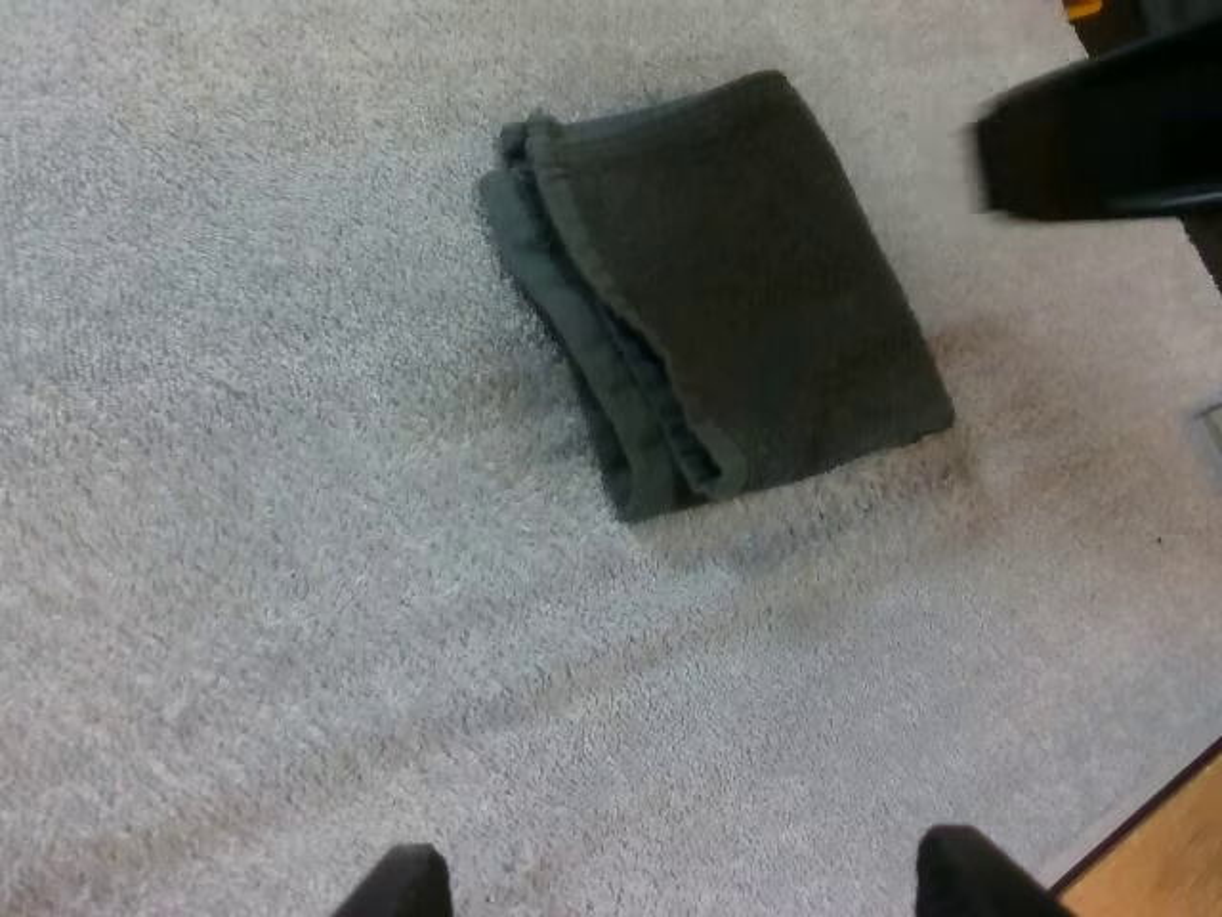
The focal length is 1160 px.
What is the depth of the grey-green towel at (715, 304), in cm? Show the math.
Physical span ≈ 13.4 cm
Opposite edges: (629, 113), (794, 479)
Span in pixels = sqrt((794 - 629)^2 + (479 - 113)^2) = 401 px
Distance = focal length * physical span / span in pixels = 1160 * 13.4 / 401 = 38.8 cm
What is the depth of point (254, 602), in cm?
28.3
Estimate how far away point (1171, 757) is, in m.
0.436
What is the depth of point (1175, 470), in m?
0.497
